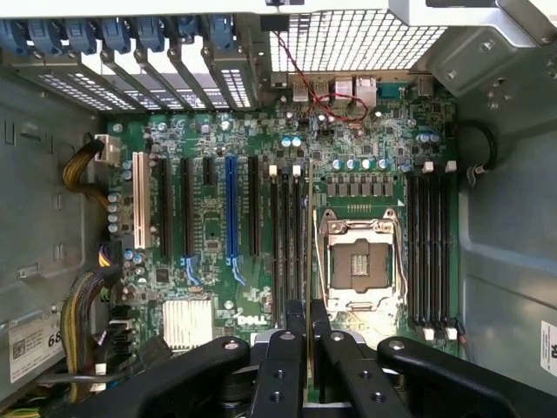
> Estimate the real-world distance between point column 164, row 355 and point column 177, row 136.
Roughly 18.9 cm
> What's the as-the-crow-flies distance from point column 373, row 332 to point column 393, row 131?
Roughly 18.5 cm
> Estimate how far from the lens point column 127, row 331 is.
Roughly 31.3 cm
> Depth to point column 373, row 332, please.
Roughly 31.3 cm
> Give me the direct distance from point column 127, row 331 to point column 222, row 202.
Roughly 14.7 cm
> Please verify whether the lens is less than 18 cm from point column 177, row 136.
Nope
